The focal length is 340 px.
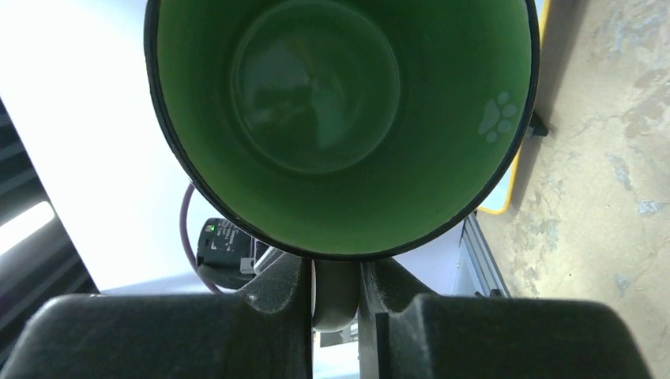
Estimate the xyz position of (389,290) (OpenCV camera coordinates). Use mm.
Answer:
(11, 22, 77)

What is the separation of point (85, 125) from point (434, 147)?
776 millimetres

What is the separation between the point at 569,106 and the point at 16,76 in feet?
2.908

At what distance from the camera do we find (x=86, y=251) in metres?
0.857

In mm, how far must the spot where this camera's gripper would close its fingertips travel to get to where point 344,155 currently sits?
34

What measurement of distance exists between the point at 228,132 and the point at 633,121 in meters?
0.311

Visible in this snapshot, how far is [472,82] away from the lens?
0.116 m

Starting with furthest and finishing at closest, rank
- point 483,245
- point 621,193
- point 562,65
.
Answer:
point 483,245 > point 562,65 > point 621,193

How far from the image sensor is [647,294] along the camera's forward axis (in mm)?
256

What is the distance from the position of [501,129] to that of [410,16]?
2.30 inches

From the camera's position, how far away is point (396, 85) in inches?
5.86

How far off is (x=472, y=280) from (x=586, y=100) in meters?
0.428

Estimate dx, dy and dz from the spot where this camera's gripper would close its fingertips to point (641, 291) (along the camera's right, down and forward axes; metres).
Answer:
(0.233, 0.059, 0.112)

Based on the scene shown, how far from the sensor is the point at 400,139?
146 millimetres

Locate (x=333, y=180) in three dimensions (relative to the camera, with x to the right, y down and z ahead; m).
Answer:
(-0.003, -0.006, 0.148)

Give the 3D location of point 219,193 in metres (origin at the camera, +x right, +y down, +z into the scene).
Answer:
(-0.033, -0.001, 0.093)

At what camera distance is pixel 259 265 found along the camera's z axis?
24.5 centimetres

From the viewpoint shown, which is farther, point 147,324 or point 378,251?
point 378,251

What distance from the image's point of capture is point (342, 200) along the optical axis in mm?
136

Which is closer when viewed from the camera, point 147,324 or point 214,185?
point 147,324

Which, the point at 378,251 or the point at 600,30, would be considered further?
the point at 600,30

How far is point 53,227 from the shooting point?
6.899ft

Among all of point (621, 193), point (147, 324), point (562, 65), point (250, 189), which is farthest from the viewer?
point (562, 65)

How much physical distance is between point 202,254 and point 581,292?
1.195 feet

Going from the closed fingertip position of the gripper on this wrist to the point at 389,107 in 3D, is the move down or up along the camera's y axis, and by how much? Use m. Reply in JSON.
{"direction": "up", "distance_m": 0.054}

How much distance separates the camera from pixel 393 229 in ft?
0.364

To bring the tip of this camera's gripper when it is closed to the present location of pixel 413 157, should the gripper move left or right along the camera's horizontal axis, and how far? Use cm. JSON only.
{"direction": "right", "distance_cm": 3.0}
